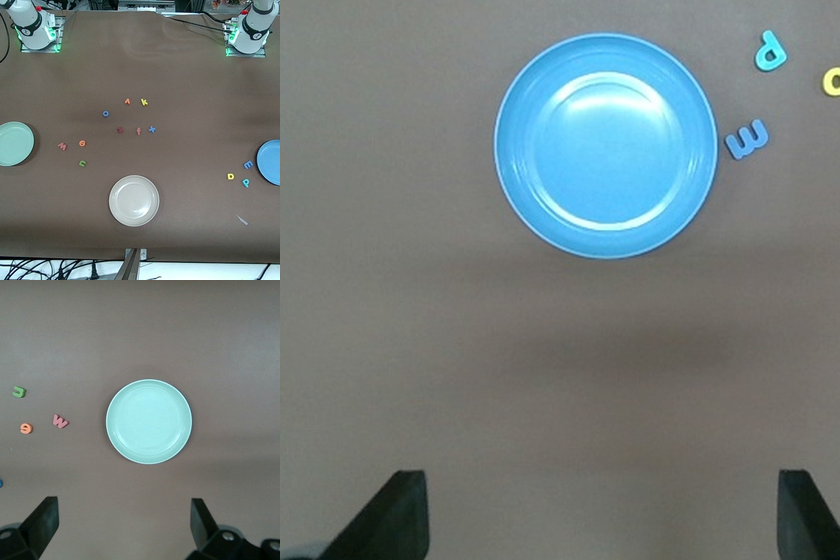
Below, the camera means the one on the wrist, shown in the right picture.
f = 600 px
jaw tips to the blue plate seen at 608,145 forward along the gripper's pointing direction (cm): 39.5
